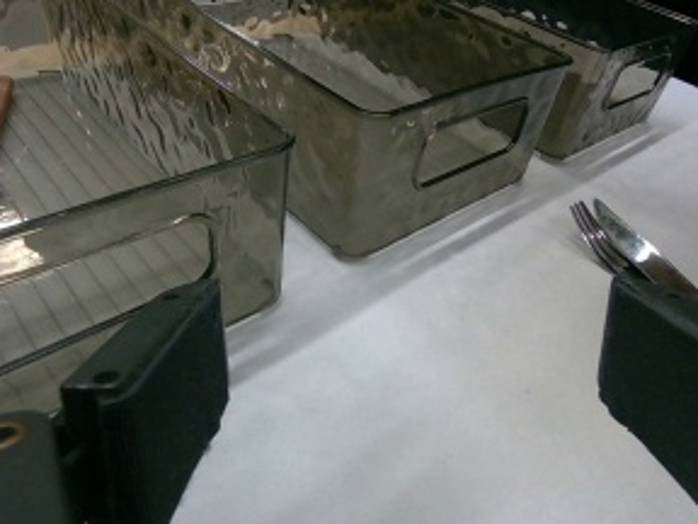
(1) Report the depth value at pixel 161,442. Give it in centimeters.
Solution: It's about 7.1 centimeters away.
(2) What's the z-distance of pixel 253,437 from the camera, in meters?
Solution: 0.179 meters.
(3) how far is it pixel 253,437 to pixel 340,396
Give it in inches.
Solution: ~1.4 inches
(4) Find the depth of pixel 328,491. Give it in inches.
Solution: Its depth is about 6.6 inches.
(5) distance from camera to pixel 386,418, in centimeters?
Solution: 19.0 centimeters from the camera.
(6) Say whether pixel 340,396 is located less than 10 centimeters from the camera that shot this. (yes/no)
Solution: No
